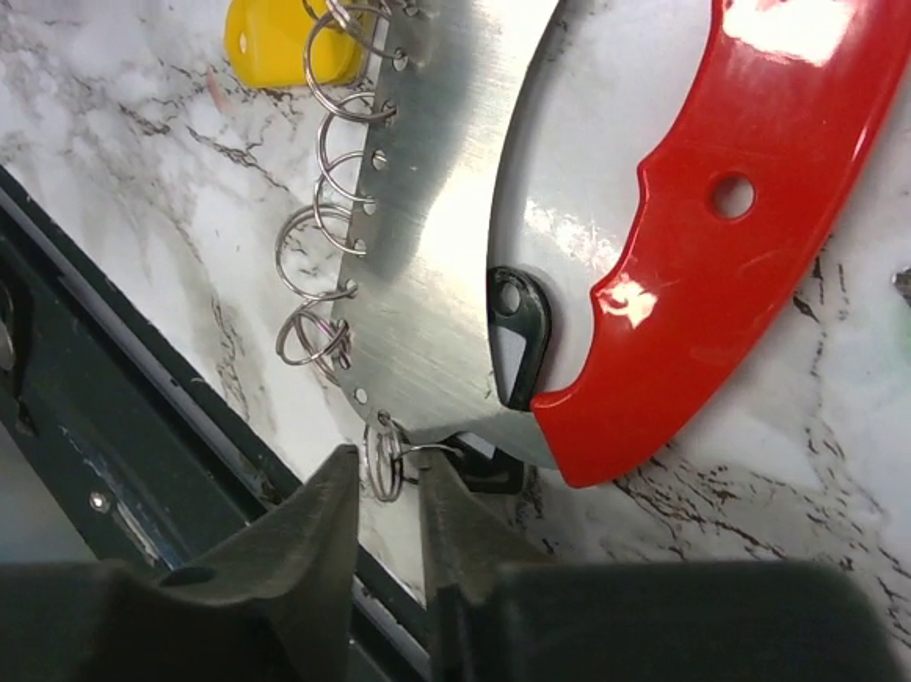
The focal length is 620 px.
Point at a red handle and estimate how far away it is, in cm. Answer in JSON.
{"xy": [797, 77], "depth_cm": 8.4}
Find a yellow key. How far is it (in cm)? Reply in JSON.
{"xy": [268, 32], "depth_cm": 14.6}
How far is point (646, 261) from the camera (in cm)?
10.3
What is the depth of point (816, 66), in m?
0.083
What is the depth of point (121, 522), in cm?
28.4
